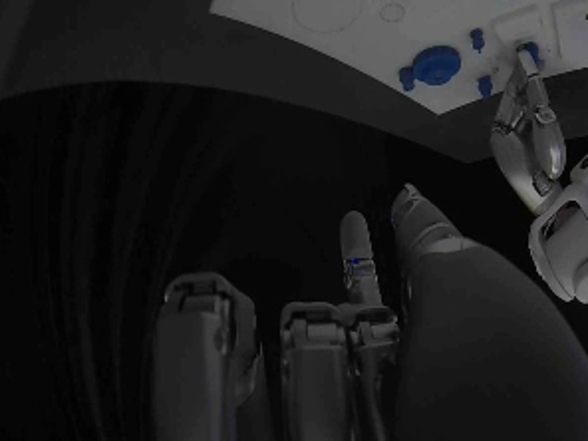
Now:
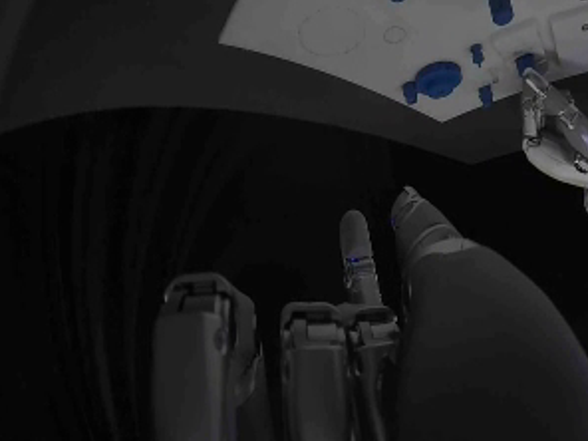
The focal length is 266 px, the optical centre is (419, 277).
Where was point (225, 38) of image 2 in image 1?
[216, 7]
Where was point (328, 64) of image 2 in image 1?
[323, 42]
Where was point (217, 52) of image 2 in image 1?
[208, 23]
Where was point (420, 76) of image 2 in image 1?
[417, 61]
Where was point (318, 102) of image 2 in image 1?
[312, 85]
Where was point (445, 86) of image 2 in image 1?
[443, 73]
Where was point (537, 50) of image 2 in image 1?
[539, 40]
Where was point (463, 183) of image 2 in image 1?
[458, 183]
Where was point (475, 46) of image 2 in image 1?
[476, 31]
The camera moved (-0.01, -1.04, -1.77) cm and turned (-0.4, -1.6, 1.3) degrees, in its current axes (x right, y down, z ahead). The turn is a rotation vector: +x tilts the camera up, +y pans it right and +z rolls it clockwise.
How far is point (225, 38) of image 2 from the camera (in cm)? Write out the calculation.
Same point in image 1: (216, 7)
Lens distortion: too large to triangulate
Estimated depth ≈ 15.9 cm
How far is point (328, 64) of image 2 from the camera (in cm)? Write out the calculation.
Same point in image 1: (323, 42)
Lens distortion: too large to triangulate
Estimated depth ≈ 24.7 cm
